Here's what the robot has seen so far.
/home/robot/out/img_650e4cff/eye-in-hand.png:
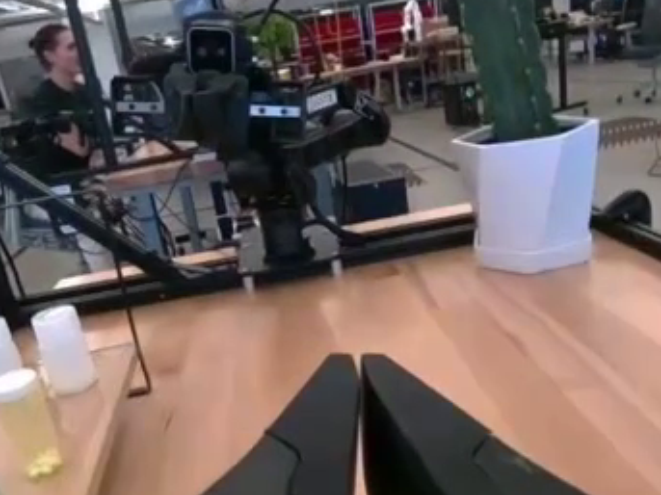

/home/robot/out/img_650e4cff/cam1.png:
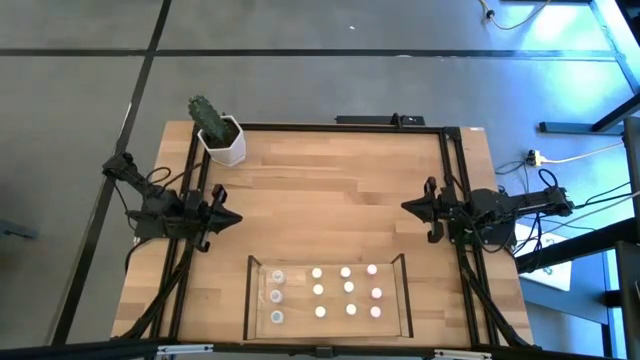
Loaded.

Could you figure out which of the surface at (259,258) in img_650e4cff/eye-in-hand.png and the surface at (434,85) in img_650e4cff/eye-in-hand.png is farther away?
The surface at (434,85) in img_650e4cff/eye-in-hand.png
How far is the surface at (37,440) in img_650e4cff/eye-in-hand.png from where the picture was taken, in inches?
13.7 in
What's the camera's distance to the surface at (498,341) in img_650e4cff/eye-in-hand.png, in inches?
20.5 in
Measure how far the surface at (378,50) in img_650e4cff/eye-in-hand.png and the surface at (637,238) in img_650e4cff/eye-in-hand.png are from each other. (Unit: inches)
155.5 in
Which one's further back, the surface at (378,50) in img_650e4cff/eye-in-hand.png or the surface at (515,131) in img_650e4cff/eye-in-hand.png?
The surface at (378,50) in img_650e4cff/eye-in-hand.png
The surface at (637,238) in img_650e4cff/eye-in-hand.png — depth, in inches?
26.6 in
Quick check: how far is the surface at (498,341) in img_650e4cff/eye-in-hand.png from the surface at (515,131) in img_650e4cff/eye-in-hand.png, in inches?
10.2 in
